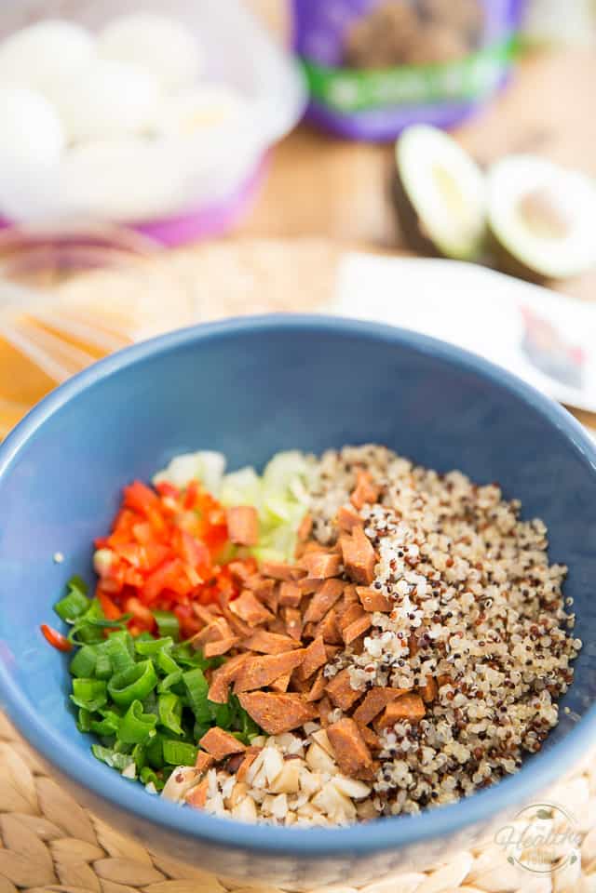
Q: How long is the chopped brown jerky piece at (277,711) from one end to the other?
A) 1.3 centimetres
B) 6.1 centimetres
C) 2.8 centimetres
D) 0.6 centimetres
A: C
Q: Find the true width of the white egg at (109,100).
A) 11.2 centimetres
B) 6.9 centimetres
C) 4.3 centimetres
A: C
Q: Please tell me how long the salad ingredient pile at (318,639) is.
A) 36.4 centimetres
B) 19.6 centimetres
A: B
Q: Find the true width of the chopped brown jerky piece at (277,711).
A: 1.5 centimetres
